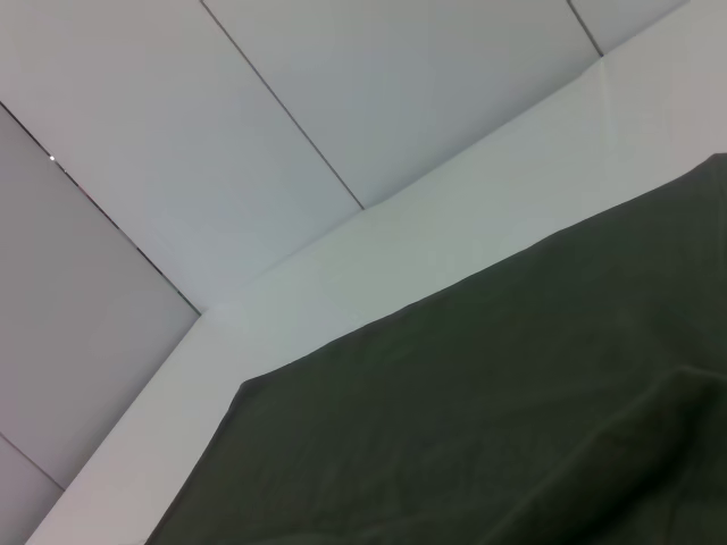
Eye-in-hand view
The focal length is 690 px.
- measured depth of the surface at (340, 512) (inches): 17.0
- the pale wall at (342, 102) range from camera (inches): 38.7
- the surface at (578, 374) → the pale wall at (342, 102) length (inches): 27.2
